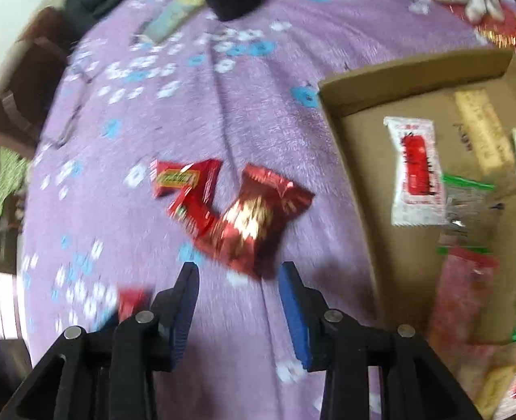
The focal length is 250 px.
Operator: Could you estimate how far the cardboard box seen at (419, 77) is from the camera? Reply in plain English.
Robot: It's 13 cm away.
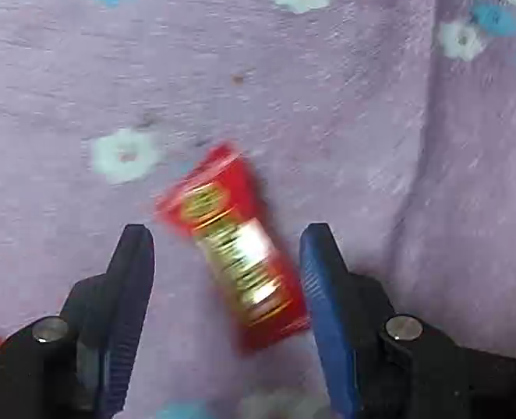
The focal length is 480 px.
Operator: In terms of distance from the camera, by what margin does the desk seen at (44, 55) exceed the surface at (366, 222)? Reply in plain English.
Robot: Depth difference is 3 cm.
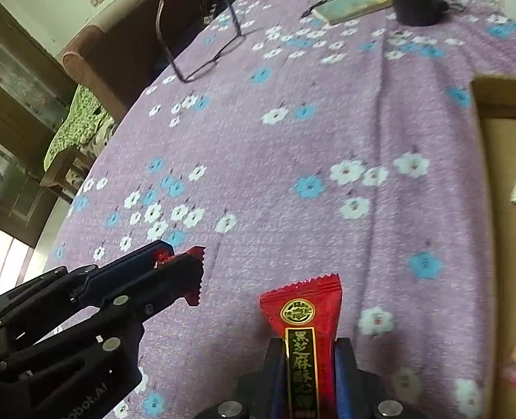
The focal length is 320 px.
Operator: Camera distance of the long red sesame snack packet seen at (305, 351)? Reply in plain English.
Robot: Maybe 10 cm.
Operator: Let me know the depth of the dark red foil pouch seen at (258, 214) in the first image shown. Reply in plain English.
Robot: 15 cm or so.
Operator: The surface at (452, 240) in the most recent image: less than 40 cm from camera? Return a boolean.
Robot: True
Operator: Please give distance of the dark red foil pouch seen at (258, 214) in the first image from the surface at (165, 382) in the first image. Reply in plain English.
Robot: It comes to 17 cm.
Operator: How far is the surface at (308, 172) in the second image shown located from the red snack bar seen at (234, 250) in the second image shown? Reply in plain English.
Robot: Looks like 4 cm.
